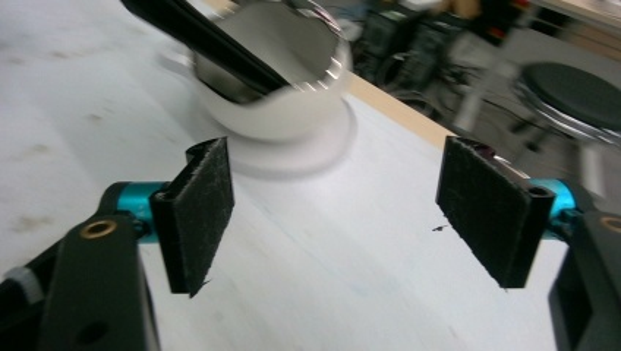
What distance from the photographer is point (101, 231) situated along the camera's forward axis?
0.227 ft

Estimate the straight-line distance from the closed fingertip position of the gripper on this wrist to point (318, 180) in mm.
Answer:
180

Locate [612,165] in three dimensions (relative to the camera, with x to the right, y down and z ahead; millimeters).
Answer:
(1474, -44, 1541)

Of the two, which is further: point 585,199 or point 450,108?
point 450,108

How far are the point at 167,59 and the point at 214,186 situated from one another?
32.4 cm

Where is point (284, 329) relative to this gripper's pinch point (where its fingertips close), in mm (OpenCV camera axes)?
(-25, 93, 91)

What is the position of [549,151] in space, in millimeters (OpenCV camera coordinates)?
(1167, -115, 1539)

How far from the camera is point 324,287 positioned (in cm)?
22.7

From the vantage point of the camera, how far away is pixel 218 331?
19.6cm

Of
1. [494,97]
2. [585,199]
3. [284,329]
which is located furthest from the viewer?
[494,97]

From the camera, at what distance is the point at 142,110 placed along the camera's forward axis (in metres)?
0.313

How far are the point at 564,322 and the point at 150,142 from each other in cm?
30.3

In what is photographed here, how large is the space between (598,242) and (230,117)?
23.0cm

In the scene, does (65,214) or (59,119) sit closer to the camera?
(65,214)

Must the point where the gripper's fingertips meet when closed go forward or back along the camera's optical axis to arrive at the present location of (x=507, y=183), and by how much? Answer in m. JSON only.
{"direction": "back", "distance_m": 0.032}

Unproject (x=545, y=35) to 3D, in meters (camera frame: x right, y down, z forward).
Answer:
(1.022, -0.605, 1.371)

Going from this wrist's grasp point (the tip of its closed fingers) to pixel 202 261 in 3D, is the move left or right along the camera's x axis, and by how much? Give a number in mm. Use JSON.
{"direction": "left", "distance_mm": 38}

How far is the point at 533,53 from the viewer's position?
1424 mm

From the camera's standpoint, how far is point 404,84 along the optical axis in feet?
5.451

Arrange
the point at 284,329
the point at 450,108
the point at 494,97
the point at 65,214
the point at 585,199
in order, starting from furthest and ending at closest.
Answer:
the point at 494,97 > the point at 450,108 > the point at 65,214 > the point at 284,329 > the point at 585,199

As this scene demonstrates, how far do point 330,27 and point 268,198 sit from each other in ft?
0.491

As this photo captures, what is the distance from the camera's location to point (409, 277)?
0.244m

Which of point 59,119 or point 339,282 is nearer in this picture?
point 339,282

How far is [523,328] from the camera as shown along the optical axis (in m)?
0.233

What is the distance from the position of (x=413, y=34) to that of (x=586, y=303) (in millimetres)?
1678

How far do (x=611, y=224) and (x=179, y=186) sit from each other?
0.325ft

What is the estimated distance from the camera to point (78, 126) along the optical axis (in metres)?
0.284
